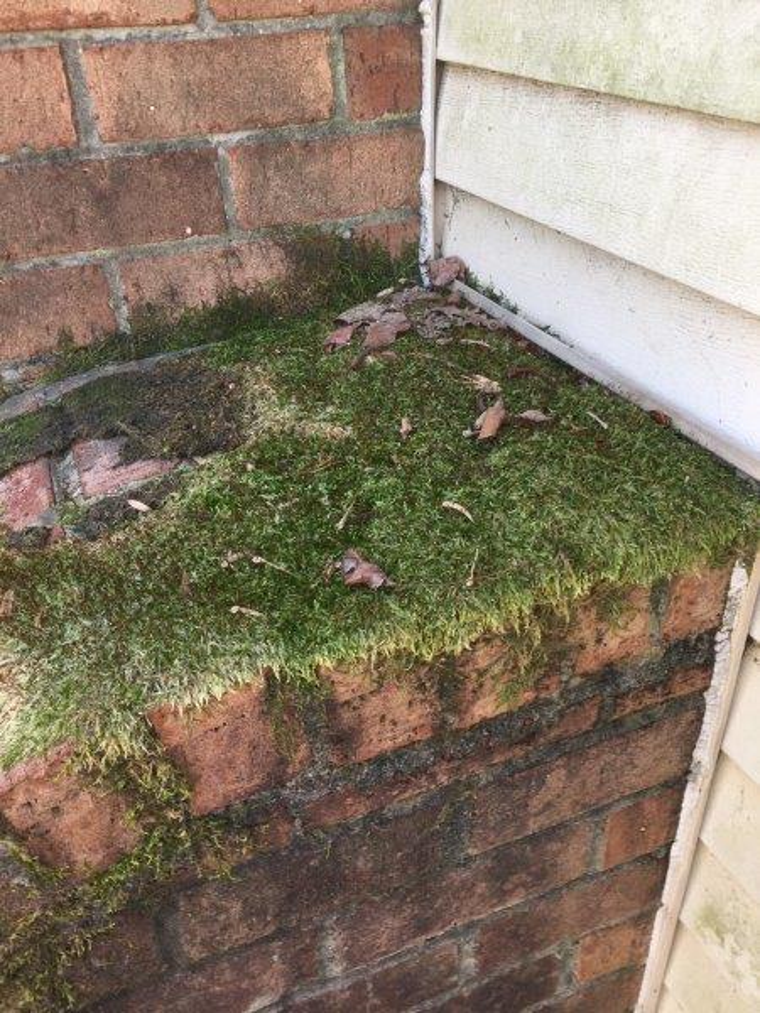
How far is it from the pale brick at <210, 85> over to the red brick at <465, 895>? Give it in cm. Return JSON.
=> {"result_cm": 64.3}
between point <81, 574> and the red brick at <465, 895> which is further from camera
Return JSON.
=> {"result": "red brick at <465, 895>"}
Has the pale brick at <210, 85> got more than 220 cm of space between it and the camera? Return JSON.
=> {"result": false}
closer to camera: point <357, 27> or point <159, 544>? Return JSON.
=> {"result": "point <159, 544>"}
Work out how far point <595, 458> is from the camera's viewpoint. Give it in cm. Return JSON.
=> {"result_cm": 85.3}
how far between point <159, 544> and point <81, 574>
Give it in cm. Return JSON.
=> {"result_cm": 5.3}
